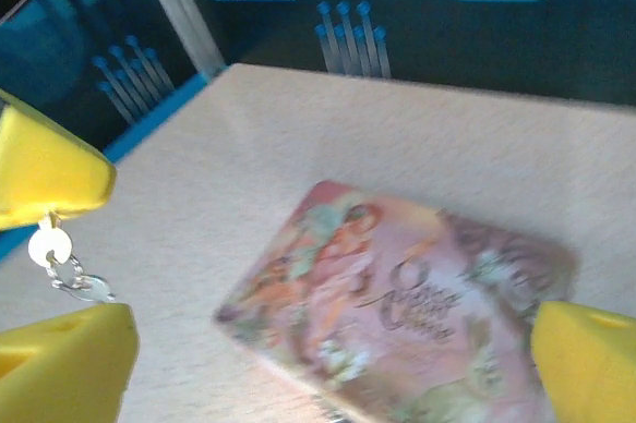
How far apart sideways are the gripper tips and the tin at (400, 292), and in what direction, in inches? Right: 2 in
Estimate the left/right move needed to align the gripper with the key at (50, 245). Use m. Left: 0.10 m
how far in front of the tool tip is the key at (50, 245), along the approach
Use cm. Approximately 6 cm
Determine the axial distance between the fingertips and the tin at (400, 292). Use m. Approximately 0.19 m
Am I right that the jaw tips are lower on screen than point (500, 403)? No
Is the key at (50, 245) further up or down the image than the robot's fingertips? Up
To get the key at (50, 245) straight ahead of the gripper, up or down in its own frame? Down
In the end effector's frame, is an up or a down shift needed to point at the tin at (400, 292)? Down
